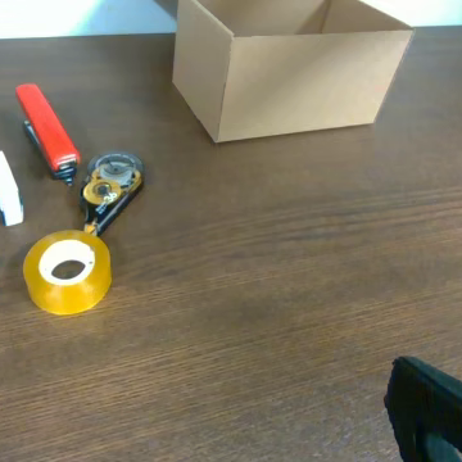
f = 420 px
Q: To put the yellow tape roll dead centre, is aiming the camera a bit more to the left the correct fix?
A: yes
Q: Is a rightward sweep from the image centre the one that risks meeting the yellow tape roll?
A: no
